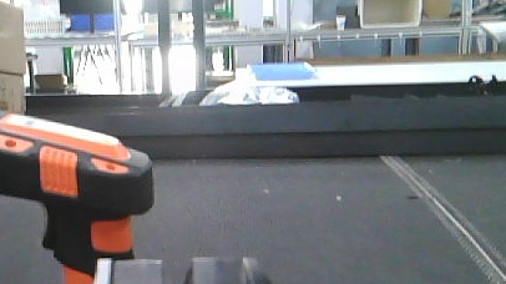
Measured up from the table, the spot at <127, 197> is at 0.15 m.
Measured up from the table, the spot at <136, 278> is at 0.21 m.
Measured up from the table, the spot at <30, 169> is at 0.17 m.
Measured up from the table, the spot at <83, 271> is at 0.10 m.
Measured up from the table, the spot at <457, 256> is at 0.00 m.
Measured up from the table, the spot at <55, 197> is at 0.15 m.
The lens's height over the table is 0.25 m.
